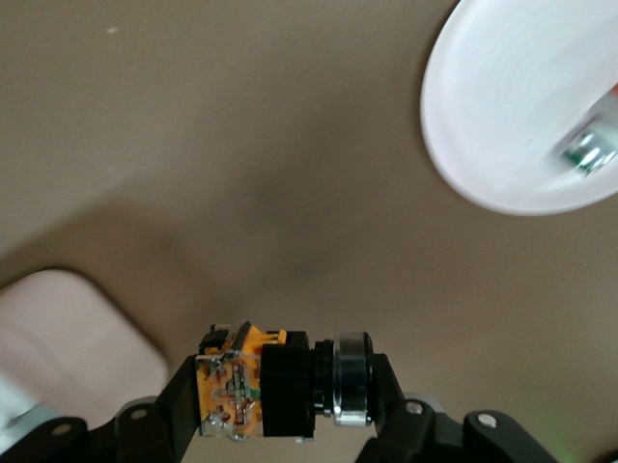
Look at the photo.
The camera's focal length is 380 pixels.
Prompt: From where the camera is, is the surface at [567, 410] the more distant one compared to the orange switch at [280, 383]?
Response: Yes

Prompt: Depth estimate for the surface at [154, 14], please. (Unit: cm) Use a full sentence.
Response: From where the picture was taken, the surface at [154, 14] is about 26.6 cm away.

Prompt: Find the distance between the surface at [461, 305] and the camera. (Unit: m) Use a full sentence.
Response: The surface at [461, 305] sits 0.367 m from the camera.

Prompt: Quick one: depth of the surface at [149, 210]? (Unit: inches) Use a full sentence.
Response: From the lens, the surface at [149, 210] is about 13.7 in away.

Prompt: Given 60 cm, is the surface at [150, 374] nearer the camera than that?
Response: Yes

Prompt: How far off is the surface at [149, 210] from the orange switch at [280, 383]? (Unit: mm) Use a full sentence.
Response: The orange switch at [280, 383] and the surface at [149, 210] are 264 mm apart.

